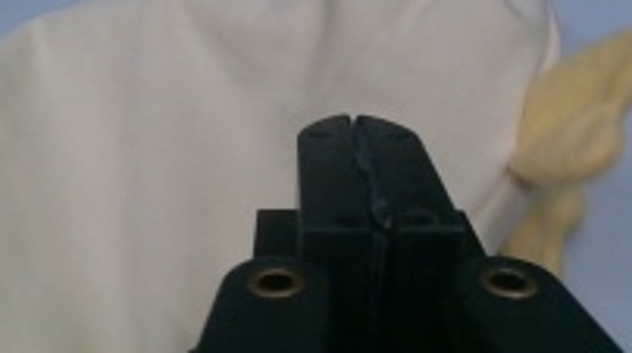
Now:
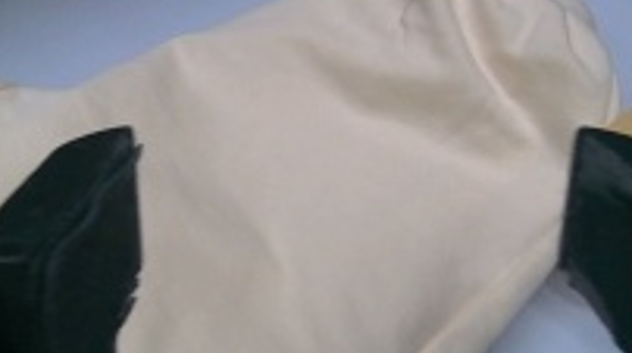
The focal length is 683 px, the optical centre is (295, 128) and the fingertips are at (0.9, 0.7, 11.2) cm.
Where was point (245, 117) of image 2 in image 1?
[108, 114]
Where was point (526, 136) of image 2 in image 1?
[438, 99]
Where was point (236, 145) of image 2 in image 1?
[92, 154]
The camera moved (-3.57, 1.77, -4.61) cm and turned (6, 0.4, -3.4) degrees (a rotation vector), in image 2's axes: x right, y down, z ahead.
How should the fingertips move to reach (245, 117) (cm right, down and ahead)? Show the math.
In image 1: (108, 114)
Lens distortion: small
With the camera's turn undone = (108, 114) rotated by (-6, -0.4, 3.4) degrees = (101, 174)
Disparity in x = 101 - 245 = -144 px
Pixels from centre = 101 - 295 = -194 px
Depth = (focal length × move right - pixels from centre × move ahead) / disparity = (683 × (-3.57) - (-194) × (-4.61)) / (-144) = (-2438.31 - 894.34) / (-144) = -3332.65 / (-144) = 23.1 cm
Right of the camera = (x - centre x) × depth / focal length = (245 - 295) × 23.1 / 683 = -1.7 cm
Down from the camera = (y - centre y) × depth / focal length = (117 - 128) × 23.1 / 683 = -0.4 cm
Offset = (right, down, depth) - fingertips = (-1.7, -0.4, 23.1) - (0.9, 0.7, 11.2) = (-2.6, -1.1, 11.9) cm
Between the fingers? no
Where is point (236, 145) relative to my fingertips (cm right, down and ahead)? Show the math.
In image 1: (92, 154)
Lens distortion: small
With the camera's turn undone = (92, 154) rotated by (-6, -0.4, 3.4) degrees = (82, 214)
Disparity in x = 82 - 236 = -154 px
Pixels from centre = 82 - 295 = -213 px
Depth = (focal length × move right - pixels from centre × move ahead) / disparity = (683 × (-3.57) - (-213) × (-4.61)) / (-154) = (-2438.31 - 981.93) / (-154) = -3420.24 / (-154) = 22.2 cm
Right of the camera = (x - centre x) × depth / focal length = (236 - 295) × 22.2 / 683 = -1.9 cm
Down from the camera = (y - centre y) × depth / focal length = (145 - 128) × 22.2 / 683 = 0.6 cm
Offset = (right, down, depth) - fingertips = (-1.9, 0.6, 22.2) - (0.9, 0.7, 11.2) = (-2.8, -0.1, 11.0) cm
Between the fingers? no
